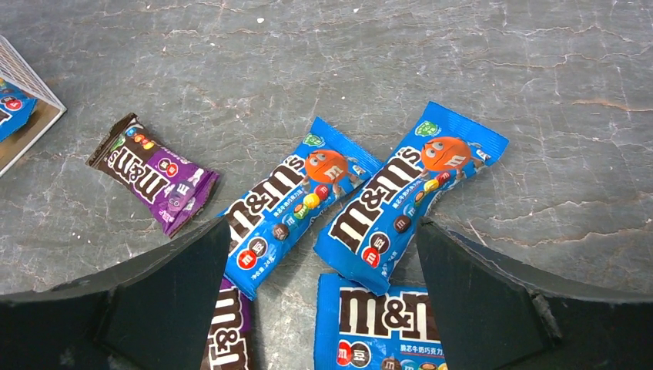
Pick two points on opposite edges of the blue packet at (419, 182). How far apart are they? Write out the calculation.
True size ≈ 13.5 cm
Edges: (342, 275), (471, 121)
Size in the image = sqrt((471 - 342)^2 + (275 - 121)^2) = 201 px
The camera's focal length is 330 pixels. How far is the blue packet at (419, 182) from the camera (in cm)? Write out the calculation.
Distance from the camera = focal length * true size / size in the image = 330 * 13.5 / 201 = 22.2 cm
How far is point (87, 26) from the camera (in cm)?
40.3
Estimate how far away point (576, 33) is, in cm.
25.0
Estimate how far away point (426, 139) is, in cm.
23.0
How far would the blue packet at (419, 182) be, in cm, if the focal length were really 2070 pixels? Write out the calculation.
Distance from the camera = focal length * true size / size in the image = 2070 * 13.5 / 201 = 139.0 cm
